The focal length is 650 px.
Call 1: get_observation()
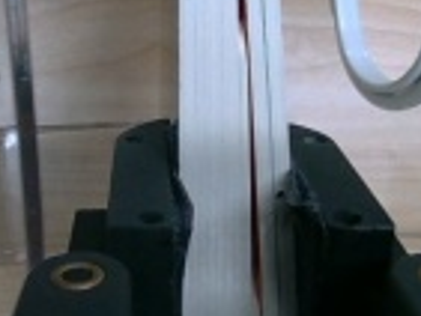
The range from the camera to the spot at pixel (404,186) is 27 centimetres.
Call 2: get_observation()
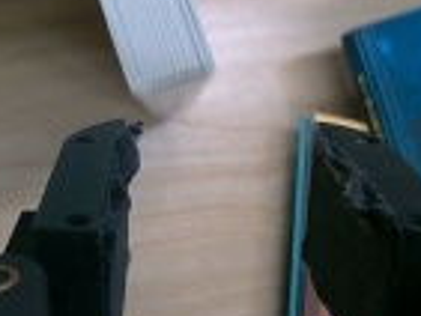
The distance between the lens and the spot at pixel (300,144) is 26 centimetres.
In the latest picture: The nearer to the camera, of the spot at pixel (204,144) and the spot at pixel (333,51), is the spot at pixel (204,144).
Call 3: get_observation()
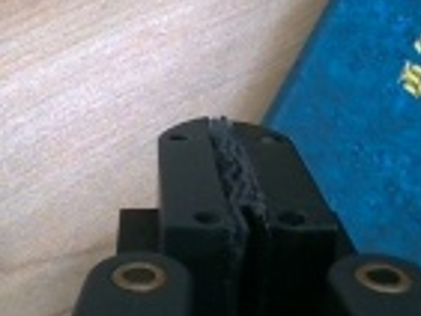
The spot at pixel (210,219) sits 8 centimetres from the camera.
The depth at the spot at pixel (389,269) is 8 centimetres.
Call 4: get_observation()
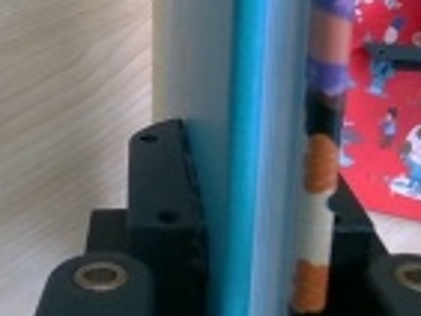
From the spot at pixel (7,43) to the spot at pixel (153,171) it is 25 centimetres.
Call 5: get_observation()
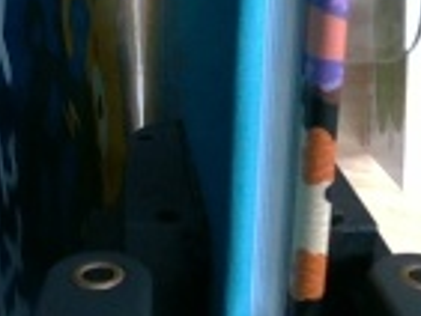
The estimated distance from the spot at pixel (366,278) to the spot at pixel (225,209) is 2 centimetres.
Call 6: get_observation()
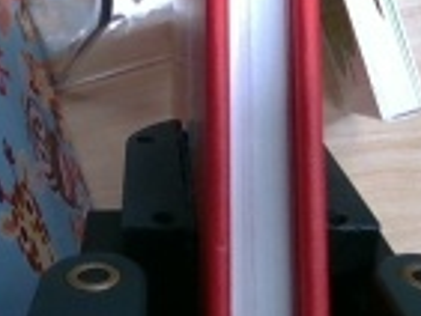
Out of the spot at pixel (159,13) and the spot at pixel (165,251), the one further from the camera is the spot at pixel (159,13).
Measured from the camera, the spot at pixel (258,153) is 7 centimetres away.
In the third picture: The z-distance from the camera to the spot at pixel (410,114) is 13 centimetres.
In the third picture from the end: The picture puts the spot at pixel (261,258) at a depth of 7 centimetres.
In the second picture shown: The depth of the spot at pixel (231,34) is 27 centimetres.
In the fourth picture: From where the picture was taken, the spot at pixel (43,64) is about 33 centimetres away.
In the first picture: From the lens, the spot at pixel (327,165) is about 10 centimetres away.
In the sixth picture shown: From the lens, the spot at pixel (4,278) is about 16 centimetres away.
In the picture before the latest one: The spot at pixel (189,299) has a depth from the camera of 8 centimetres.
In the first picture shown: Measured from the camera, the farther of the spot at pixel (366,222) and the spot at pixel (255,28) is the spot at pixel (255,28).
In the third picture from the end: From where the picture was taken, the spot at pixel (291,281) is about 7 centimetres away.
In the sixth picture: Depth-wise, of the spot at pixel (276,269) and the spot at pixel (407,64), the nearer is the spot at pixel (276,269).
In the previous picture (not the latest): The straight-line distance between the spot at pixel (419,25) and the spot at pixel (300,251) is 22 centimetres.
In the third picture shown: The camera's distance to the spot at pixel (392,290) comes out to 7 centimetres.
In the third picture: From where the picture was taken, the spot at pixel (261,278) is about 8 centimetres away.
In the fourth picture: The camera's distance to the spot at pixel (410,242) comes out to 45 centimetres.
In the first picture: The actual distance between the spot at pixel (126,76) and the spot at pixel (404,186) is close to 12 centimetres.
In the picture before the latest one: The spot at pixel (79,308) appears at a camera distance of 7 centimetres.
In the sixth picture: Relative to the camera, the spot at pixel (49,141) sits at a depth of 25 centimetres.
